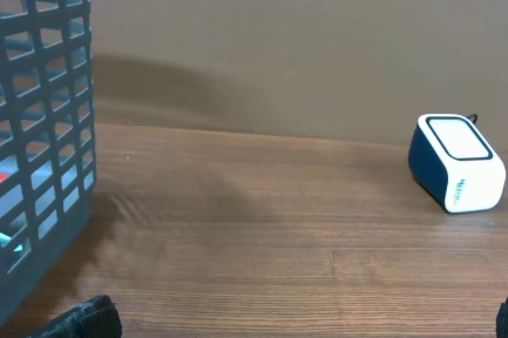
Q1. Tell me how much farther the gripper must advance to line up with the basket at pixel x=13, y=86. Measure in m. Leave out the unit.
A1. 0.147

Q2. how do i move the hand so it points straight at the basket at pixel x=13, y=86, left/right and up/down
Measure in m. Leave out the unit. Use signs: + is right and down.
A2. [-0.170, -0.026]

